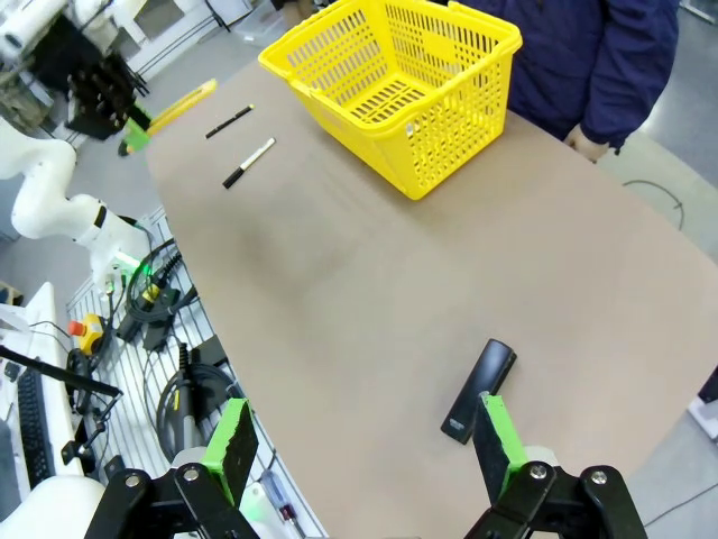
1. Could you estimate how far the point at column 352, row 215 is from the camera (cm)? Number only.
61.6
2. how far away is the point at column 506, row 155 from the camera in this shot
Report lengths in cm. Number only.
56.9
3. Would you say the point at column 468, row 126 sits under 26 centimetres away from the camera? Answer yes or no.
no
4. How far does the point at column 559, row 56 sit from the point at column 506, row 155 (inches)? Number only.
8.1
